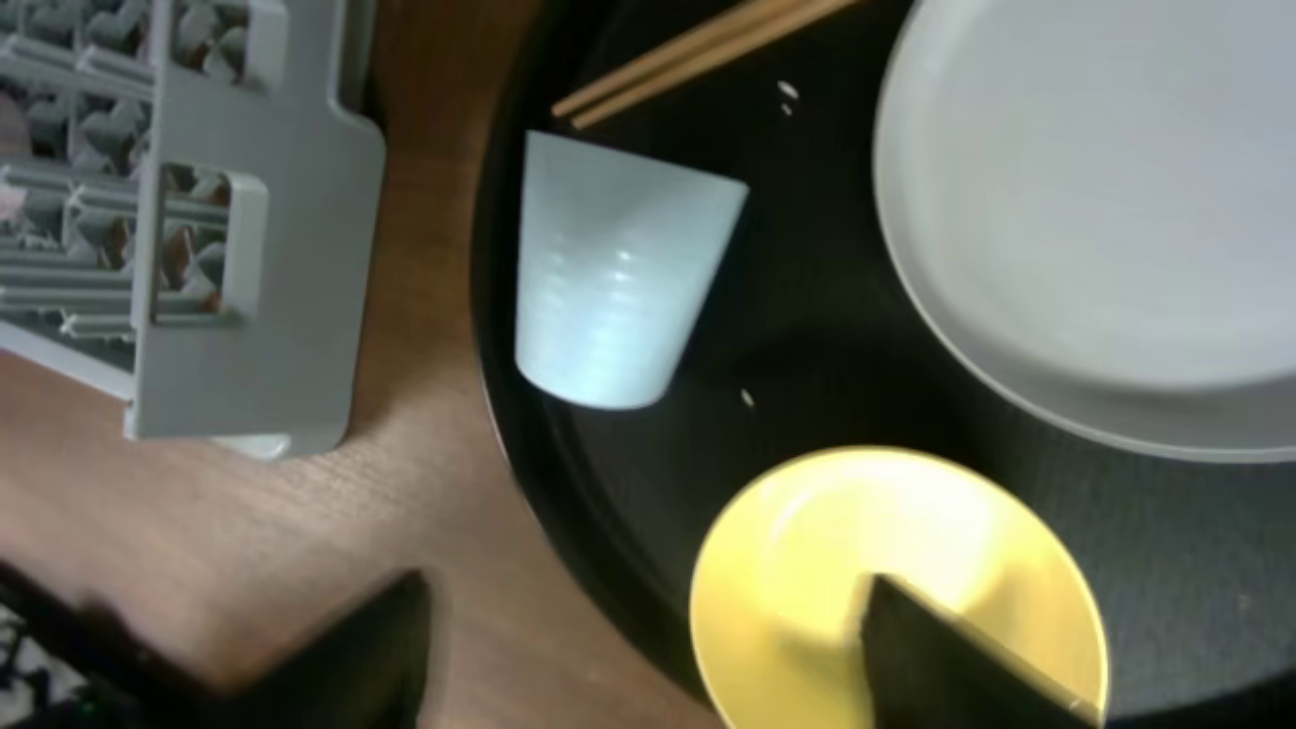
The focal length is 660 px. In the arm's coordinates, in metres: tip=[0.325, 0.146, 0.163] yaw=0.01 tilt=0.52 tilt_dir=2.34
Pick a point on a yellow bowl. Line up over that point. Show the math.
Yellow bowl: pixel (861, 513)
Spot straight below the gripper: (805, 432)
Offset right in the image ≈ 0.022 m
Offset up in the image ≈ -0.027 m
Image right, in the arm's axes = (cos(yaw), sin(yaw)) = (cos(0.01), sin(0.01)) = (1.000, 0.010)
Image up, in the arm's axes = (-sin(yaw), cos(yaw)) = (-0.010, 1.000)
Move = offset right × image right + offset up × image up = 0.022 × (1.000, 0.010) + (-0.027) × (-0.010, 1.000) = (0.022, -0.027) m
Target = tip + move = (0.325, 0.146) + (0.022, -0.027) = (0.347, 0.119) m
Distance to move = √(0.022² + (-0.027)²) = 0.035 m
Already lined up (within 0.02 m)? 0.035 ≥ 0.02, so no
